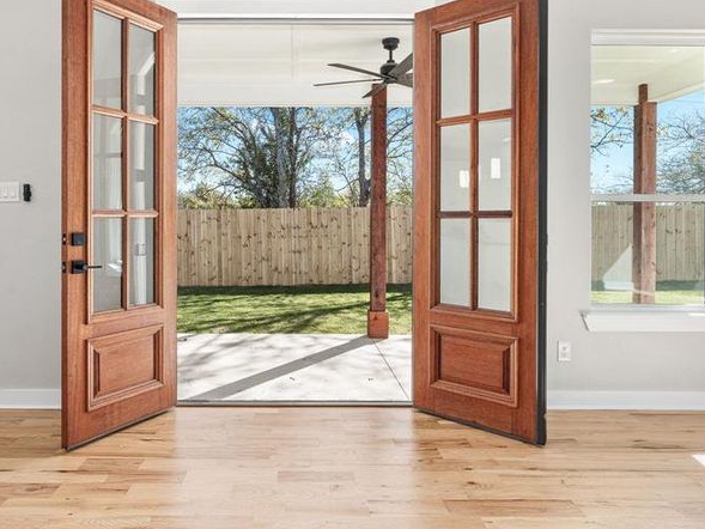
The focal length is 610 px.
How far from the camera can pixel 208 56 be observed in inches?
249

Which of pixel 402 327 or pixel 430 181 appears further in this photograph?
pixel 402 327

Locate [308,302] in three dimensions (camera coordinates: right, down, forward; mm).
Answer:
(-612, 504, 8203)

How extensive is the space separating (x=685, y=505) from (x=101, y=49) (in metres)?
3.39

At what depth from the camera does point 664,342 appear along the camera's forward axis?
3.88 meters

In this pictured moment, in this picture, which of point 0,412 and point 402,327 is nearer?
point 0,412

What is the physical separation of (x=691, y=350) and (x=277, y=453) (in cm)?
262

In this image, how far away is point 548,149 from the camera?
12.4 ft

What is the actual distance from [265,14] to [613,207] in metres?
2.46

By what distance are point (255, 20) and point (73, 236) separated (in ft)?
5.92

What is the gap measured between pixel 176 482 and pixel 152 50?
2334 millimetres

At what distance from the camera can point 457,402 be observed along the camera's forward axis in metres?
3.51

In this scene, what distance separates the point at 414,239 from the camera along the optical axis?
12.0 feet

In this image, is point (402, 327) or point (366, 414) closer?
point (366, 414)

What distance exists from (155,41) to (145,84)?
28cm

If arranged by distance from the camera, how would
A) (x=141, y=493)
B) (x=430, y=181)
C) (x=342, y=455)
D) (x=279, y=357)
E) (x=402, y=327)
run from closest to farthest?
(x=141, y=493), (x=342, y=455), (x=430, y=181), (x=279, y=357), (x=402, y=327)

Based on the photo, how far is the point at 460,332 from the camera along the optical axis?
351cm

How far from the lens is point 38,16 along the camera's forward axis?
11.4 feet

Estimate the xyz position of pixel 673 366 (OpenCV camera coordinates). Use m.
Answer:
(1.94, 0.62, 3.90)

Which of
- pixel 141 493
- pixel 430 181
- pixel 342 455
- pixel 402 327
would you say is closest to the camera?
pixel 141 493

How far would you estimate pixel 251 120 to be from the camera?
1048cm

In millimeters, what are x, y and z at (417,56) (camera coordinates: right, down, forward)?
(375, -1226, 3569)

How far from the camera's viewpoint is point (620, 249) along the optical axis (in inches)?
154
